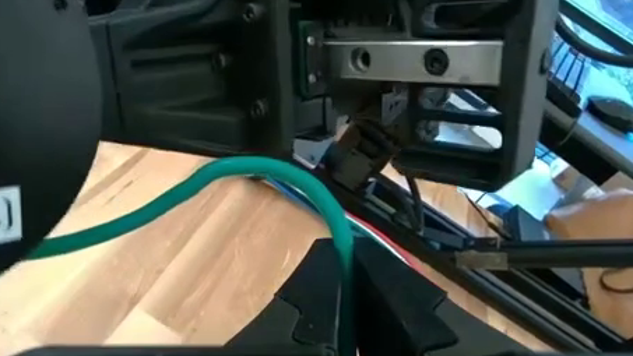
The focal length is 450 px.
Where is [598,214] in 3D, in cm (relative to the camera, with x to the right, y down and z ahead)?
(74.2, 9.6, 122.2)

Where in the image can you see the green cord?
[334,219]

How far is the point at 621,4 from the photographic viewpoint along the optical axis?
2999mm

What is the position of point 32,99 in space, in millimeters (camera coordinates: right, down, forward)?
(-46, -13, 71)

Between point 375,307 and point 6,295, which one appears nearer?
point 375,307

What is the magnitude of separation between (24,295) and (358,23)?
26.8 centimetres

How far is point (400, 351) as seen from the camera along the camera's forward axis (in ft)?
0.210

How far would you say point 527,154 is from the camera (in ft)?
0.345

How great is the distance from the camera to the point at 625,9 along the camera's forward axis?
2.998m

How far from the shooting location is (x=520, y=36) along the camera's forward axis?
9.4cm

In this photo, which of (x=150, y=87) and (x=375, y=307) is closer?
(x=375, y=307)

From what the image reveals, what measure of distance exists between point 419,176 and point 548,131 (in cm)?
70.1

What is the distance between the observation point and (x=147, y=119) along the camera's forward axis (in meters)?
0.111

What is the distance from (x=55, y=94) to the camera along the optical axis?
0.074 m

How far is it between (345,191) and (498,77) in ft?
1.257

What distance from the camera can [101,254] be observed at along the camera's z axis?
315mm

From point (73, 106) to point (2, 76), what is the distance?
0.49 inches

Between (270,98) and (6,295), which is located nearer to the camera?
(270,98)
